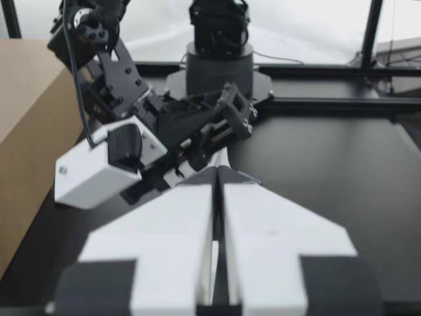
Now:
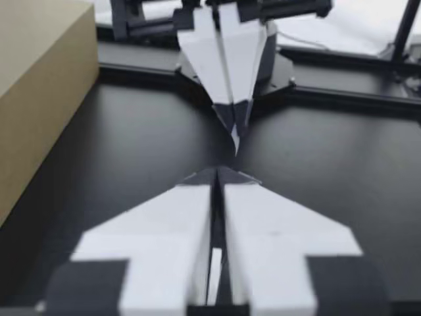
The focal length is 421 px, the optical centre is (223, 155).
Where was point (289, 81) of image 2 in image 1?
[268, 94]
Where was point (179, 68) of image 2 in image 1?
[168, 93]
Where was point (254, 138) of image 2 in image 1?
[243, 147]
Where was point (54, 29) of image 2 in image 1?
[53, 67]
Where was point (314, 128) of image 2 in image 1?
[296, 133]
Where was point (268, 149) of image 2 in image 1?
[256, 155]
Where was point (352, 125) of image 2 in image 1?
[331, 127]
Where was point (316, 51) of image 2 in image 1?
[292, 66]
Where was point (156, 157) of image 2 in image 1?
hidden
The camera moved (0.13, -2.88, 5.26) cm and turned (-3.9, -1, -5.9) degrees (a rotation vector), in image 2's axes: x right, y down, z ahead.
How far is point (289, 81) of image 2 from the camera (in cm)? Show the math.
Same point in image 1: (268, 94)
Lens distortion: small
Corrected for the turn = (268, 94) rotated by (3.9, 1, 5.9) degrees = (284, 70)
Shift in y = 70 - 81 = -11 px
Pixels from centre = 70 - 155 = -85 px
Depth = (focal length · move down - pixels from centre · move ahead) / shift = (421 · (-2.88) - (-85) · 5.26) / (-11) = (-1212.48 - (-447.1)) / (-11) = -765.38 / (-11) = 69.6 cm
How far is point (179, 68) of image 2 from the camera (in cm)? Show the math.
Same point in image 1: (168, 93)
Lens distortion: small
Corrected for the turn = (168, 93) rotated by (3.9, 1, 5.9) degrees = (183, 59)
Shift in y = 59 - 68 = -9 px, too small to triangulate
Depth ≈ 68.3 cm
